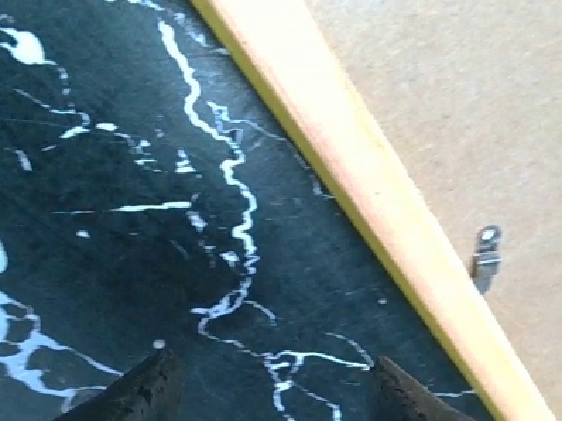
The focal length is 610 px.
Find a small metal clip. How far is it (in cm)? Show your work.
Position in the image: (485, 270)
Edge pixels: (483, 293), (491, 225)
Size in pixels = √((491 - 483)² + (293 - 225)²) = 68 px
Physical size ≈ 2.2 cm
Depth = focal length × physical size / size in pixels = 610 × 2.2 / 68 = 19.7 cm
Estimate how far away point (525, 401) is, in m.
0.22
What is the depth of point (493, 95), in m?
0.16
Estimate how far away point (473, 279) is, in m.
0.19
